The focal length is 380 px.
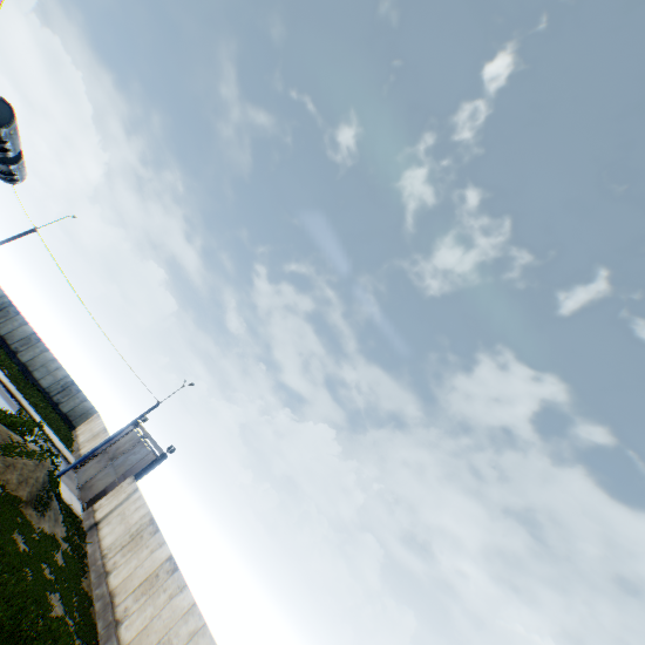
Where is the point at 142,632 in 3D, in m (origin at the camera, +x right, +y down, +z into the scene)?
(-7.13, 12.12, 14.50)

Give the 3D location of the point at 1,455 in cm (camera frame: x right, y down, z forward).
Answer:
(-1511, 623, 1688)

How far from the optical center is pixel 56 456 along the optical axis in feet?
68.6

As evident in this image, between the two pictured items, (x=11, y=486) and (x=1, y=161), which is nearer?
(x=1, y=161)

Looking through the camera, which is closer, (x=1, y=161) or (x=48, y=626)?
(x=1, y=161)

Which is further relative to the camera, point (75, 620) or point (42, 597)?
point (75, 620)

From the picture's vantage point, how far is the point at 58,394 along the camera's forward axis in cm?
4238

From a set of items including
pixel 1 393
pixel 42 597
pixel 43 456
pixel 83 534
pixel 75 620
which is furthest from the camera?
pixel 1 393

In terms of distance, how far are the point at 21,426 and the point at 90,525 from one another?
27.0ft

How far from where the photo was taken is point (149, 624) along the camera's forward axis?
1469 cm

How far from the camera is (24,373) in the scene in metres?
40.4

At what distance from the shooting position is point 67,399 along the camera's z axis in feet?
141

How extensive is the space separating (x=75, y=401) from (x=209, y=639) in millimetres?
39759

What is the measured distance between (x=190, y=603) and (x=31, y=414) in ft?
82.2

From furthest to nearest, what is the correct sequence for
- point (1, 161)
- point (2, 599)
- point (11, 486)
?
1. point (11, 486)
2. point (2, 599)
3. point (1, 161)

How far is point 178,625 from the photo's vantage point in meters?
14.1

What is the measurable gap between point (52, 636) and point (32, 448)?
10442 mm

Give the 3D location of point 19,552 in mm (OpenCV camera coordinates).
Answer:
(-11415, 8617, 13579)

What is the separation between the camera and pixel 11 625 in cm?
1036

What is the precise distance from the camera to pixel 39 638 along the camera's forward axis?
11196 mm

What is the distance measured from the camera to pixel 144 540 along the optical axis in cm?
1941

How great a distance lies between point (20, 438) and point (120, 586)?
9.61 meters

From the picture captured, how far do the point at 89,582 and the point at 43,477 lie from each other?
5751 mm
